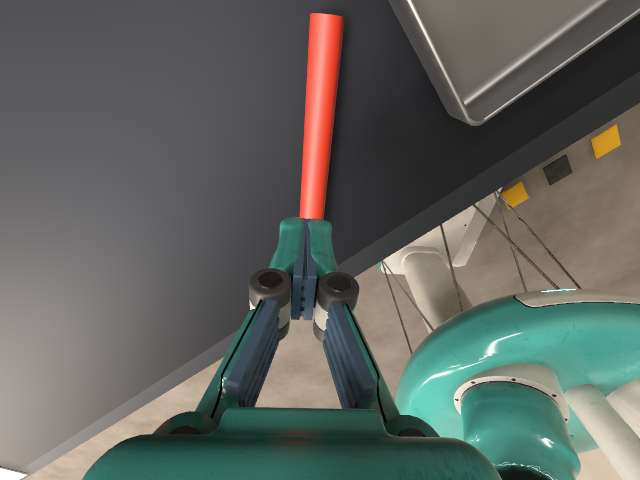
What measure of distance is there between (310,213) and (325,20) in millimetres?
158

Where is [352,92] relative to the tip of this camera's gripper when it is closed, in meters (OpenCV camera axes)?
(0.036, -0.138, 0.118)

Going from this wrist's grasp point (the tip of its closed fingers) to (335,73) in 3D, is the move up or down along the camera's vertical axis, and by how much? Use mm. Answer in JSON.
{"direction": "up", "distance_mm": 139}

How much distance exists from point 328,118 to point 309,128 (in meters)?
0.02

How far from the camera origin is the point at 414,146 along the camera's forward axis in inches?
11.11

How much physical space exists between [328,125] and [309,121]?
0.66 inches

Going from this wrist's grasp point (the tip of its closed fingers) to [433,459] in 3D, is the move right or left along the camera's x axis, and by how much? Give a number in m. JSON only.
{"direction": "right", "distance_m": 0.027}

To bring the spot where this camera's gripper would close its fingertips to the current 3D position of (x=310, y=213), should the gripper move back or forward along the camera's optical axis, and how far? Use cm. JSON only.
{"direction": "forward", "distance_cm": 15.6}

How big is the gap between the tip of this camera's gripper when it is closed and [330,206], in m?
0.19

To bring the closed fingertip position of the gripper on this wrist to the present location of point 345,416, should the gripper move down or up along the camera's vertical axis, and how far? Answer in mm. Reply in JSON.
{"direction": "down", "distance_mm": 29}

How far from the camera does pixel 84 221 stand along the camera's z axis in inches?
12.57

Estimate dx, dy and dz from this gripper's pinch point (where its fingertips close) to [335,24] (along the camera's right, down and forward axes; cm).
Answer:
(1.9, -16.4, 7.2)

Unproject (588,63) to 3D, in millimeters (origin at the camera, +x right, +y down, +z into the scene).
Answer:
(232, -152, 246)

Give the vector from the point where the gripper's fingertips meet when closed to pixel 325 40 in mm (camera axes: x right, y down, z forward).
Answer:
(11, -155, 76)

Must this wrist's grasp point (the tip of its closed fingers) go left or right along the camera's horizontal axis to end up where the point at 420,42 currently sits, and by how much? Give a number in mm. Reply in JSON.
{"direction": "right", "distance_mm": 82}

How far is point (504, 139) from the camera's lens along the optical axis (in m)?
0.28

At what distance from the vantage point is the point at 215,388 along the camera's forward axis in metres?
0.07

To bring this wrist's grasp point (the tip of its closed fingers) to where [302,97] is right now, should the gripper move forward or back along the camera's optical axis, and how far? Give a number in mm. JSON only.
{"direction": "forward", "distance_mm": 119}

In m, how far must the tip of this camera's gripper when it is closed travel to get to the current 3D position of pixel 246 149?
0.18

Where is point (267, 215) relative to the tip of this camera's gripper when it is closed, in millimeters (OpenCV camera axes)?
(-52, -34, 185)
